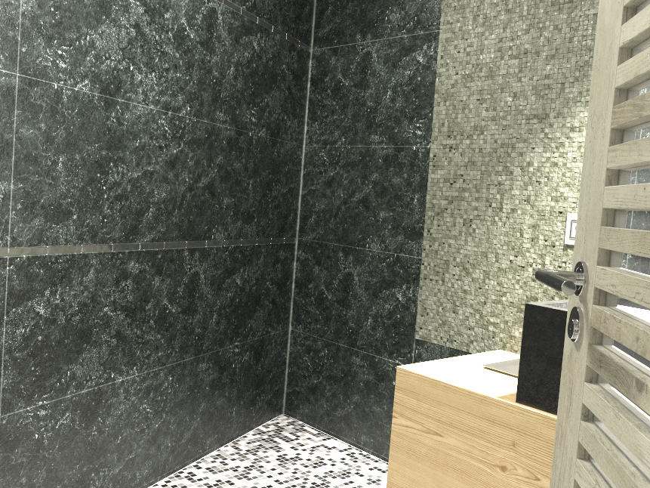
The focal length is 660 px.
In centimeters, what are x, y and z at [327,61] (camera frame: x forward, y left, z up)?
(385, -2, 105)

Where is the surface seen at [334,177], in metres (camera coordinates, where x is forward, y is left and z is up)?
(3.78, -0.06, 0.37)

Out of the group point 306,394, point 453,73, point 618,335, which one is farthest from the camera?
point 306,394

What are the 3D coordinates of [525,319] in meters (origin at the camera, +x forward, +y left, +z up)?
(2.02, -0.63, -0.24)

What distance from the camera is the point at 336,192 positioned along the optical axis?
12.3 feet

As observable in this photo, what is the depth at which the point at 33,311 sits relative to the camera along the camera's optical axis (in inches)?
95.0

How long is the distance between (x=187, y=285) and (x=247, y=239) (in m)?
0.51

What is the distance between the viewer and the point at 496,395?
2111mm

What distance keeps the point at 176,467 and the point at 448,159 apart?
192cm

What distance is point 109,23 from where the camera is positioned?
8.46 feet

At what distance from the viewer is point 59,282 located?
250cm

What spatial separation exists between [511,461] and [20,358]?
1650 mm

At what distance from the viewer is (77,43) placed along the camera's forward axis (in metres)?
2.46

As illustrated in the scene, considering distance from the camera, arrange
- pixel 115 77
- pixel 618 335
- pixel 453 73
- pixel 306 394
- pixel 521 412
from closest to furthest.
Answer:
pixel 618 335 → pixel 521 412 → pixel 115 77 → pixel 453 73 → pixel 306 394

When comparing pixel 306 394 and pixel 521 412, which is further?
pixel 306 394

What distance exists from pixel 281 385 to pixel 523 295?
1831 millimetres

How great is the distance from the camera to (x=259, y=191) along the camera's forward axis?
3.61m

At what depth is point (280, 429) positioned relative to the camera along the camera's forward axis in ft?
12.6

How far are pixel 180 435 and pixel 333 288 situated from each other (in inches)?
43.4

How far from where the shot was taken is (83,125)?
8.27ft

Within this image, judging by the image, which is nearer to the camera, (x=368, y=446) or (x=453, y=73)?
(x=453, y=73)

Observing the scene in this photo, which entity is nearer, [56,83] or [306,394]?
[56,83]

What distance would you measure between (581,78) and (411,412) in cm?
148
